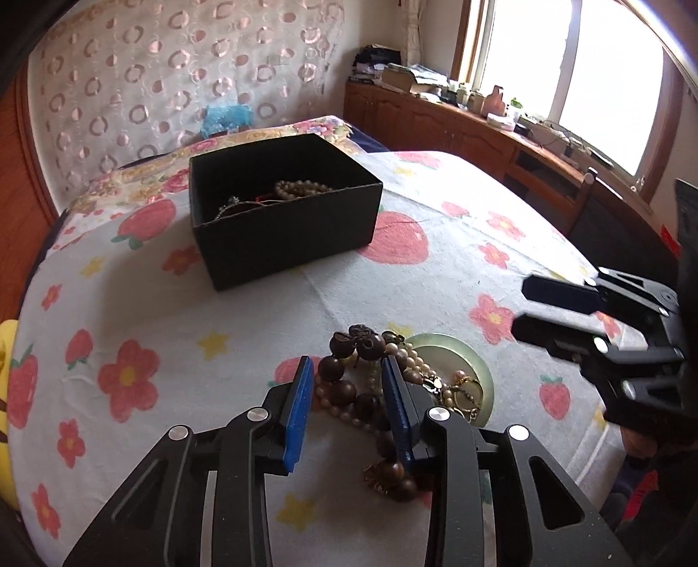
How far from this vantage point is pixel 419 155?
37.6 cm

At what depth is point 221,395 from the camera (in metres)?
0.128

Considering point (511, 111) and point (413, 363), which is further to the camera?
point (511, 111)

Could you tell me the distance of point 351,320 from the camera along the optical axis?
169 mm

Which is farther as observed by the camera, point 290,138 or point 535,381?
point 290,138

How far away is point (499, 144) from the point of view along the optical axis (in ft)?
3.290

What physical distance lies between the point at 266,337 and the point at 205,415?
60mm

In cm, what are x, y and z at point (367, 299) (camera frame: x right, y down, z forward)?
(1.2, 0.2, 18.1)

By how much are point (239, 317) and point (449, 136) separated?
1535 mm

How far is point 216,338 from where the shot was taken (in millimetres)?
150

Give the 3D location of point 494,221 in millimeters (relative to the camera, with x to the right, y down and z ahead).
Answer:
(172, -88, 274)

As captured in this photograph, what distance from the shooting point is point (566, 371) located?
0.156m

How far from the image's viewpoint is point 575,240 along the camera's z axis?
1.875 feet

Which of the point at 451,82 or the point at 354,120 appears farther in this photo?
the point at 354,120

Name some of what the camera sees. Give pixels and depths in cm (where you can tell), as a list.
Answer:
- black open box (279, 205): 14.6 cm
- wooden cabinet (471, 126): 108.5 cm
- pale green dish (458, 355): 15.9 cm
- dark wooden bead bracelet (345, 383)

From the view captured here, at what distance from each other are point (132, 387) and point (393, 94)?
1954 millimetres

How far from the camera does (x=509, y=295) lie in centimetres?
19.9

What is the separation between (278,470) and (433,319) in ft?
0.468
